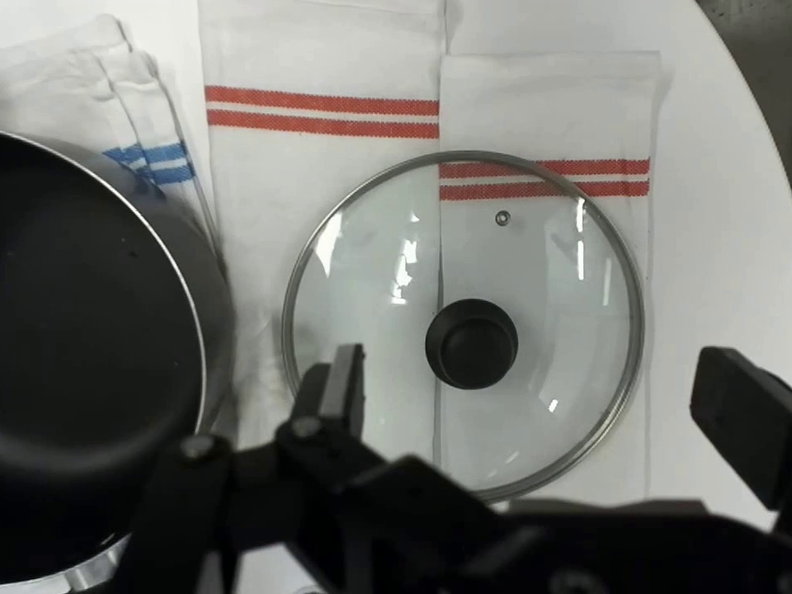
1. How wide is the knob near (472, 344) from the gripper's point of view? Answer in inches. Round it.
Around 2 in, I'd say.
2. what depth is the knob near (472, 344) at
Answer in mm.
About 378 mm from the camera.
